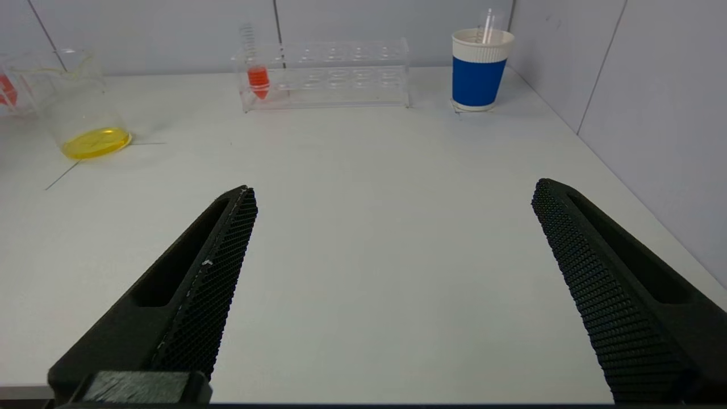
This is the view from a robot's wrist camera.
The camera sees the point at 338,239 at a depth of 31 cm.
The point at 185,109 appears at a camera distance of 54 cm.
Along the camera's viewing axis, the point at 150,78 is 66 cm out.
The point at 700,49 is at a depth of 28 cm.
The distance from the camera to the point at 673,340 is 7 cm.
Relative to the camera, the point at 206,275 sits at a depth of 9 cm.
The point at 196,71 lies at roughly 68 cm from the camera.
